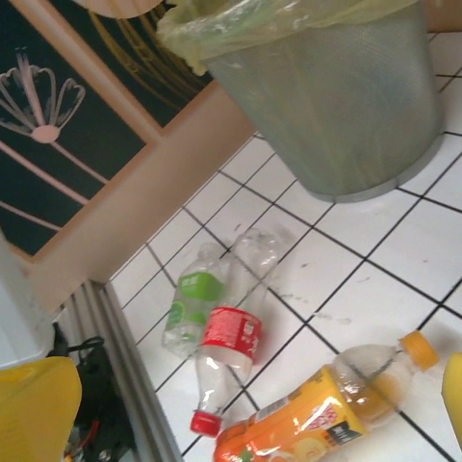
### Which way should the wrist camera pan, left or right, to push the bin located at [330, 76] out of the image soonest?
Left

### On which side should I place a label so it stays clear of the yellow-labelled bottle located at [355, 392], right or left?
Left

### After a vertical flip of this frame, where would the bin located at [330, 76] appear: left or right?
Right

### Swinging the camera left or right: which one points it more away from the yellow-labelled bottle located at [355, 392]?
Left

